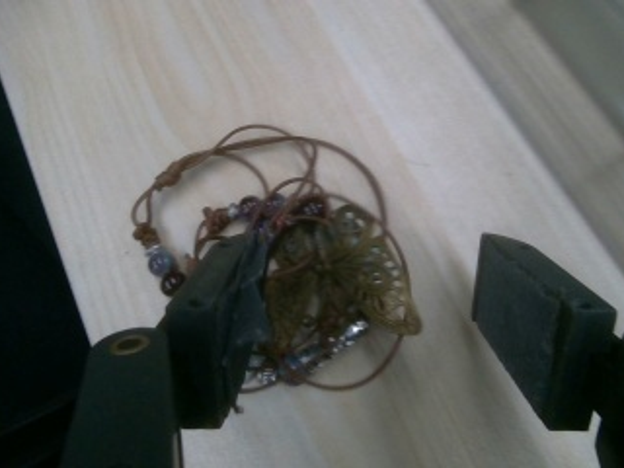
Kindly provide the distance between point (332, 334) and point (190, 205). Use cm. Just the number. 6.1
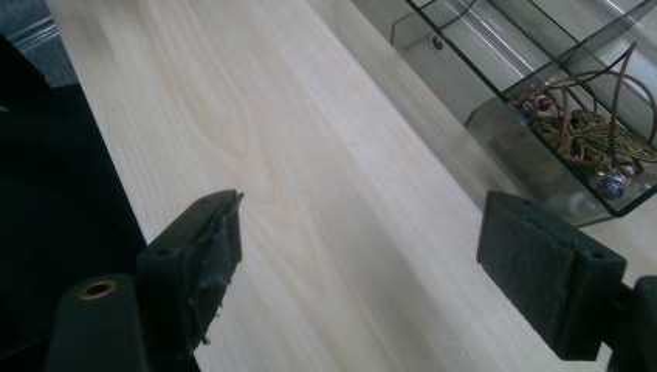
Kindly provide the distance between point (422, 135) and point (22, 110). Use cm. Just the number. 37.2
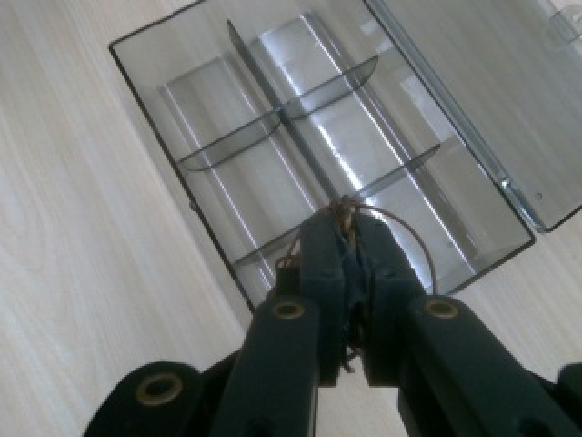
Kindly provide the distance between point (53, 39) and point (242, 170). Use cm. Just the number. 14.5
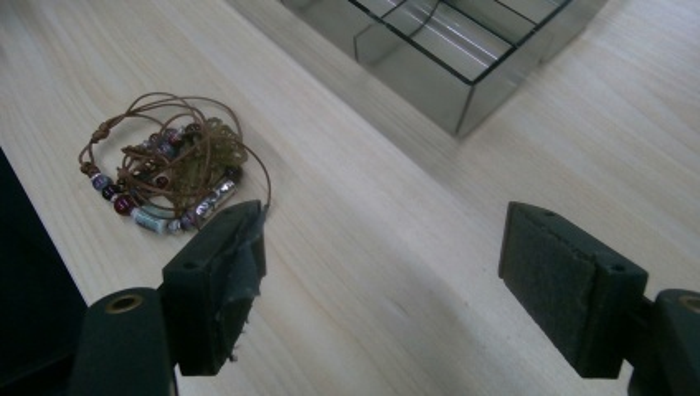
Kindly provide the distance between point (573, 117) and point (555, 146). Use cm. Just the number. 1.9
